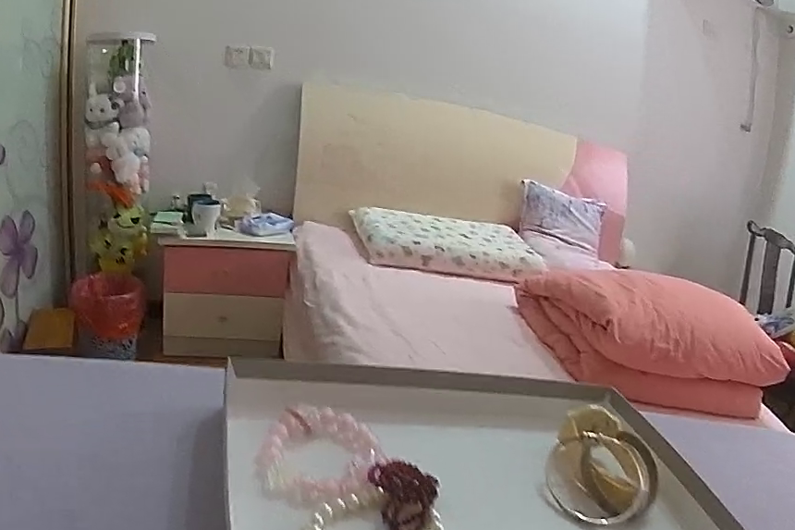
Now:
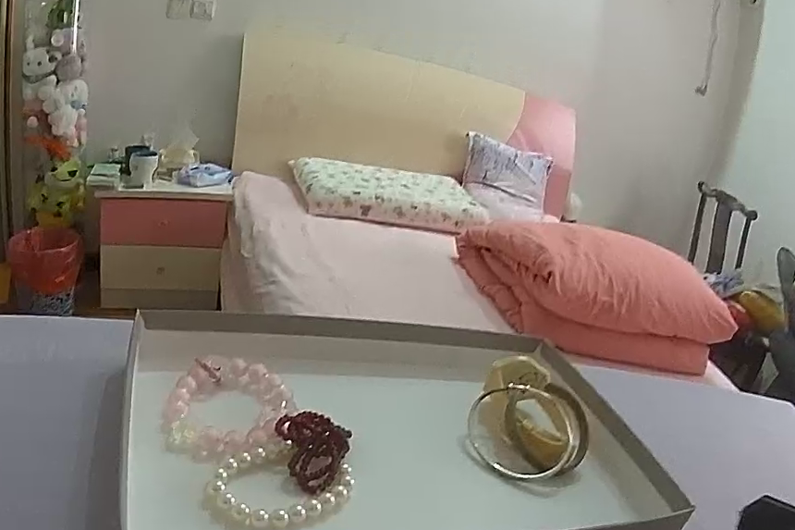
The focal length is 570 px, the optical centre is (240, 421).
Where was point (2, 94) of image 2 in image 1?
[65, 140]
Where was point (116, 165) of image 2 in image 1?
[178, 213]
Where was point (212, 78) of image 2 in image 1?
[271, 127]
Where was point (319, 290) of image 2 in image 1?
[382, 341]
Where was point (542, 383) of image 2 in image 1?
[613, 431]
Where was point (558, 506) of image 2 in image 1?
out of view
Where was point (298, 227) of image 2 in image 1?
[360, 277]
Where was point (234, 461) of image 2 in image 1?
[329, 507]
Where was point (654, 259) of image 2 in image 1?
[708, 303]
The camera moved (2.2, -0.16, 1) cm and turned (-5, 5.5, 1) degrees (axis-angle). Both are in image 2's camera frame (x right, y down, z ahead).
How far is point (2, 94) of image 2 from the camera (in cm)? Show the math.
Same point in image 1: (65, 140)
Lens distortion: too large to triangulate
Estimated depth ~ 169.7 cm
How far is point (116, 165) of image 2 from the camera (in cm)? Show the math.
Same point in image 1: (178, 213)
Lens distortion: too large to triangulate
Estimated depth ~ 185.9 cm
